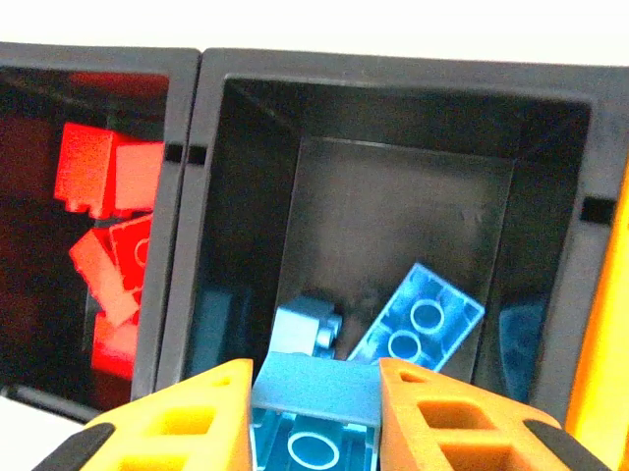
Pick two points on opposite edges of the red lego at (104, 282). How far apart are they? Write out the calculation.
Real span ≈ 4.9 cm
Edges: (85, 234), (121, 323)
Span in the image = √((121 - 85)² + (323 - 234)²) = 96 px
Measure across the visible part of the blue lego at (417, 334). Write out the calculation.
Real span ≈ 3.1 cm
Edges: (383, 310), (449, 357)
Span in the image = √((449 - 383)² + (357 - 310)²) = 81 px
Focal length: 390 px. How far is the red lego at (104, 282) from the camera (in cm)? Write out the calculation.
Distance = focal length · real span / span in the image = 390 · 4.9 / 96 = 19.9 cm
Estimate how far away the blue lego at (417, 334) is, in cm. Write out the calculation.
Distance = focal length · real span / span in the image = 390 · 3.1 / 81 = 14.9 cm
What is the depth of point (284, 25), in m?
0.195
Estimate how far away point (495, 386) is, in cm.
13.8
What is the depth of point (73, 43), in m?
0.233
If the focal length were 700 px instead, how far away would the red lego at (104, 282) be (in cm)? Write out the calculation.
Distance = focal length · real span / span in the image = 700 · 4.9 / 96 = 35.7 cm
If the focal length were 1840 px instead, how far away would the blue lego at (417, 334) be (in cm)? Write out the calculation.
Distance = focal length · real span / span in the image = 1840 · 3.1 / 81 = 70.4 cm
